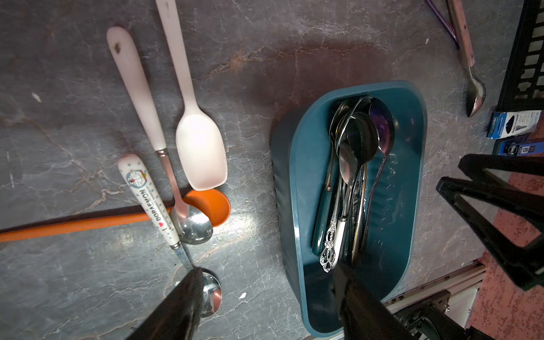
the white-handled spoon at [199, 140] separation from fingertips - 12 centimetres.
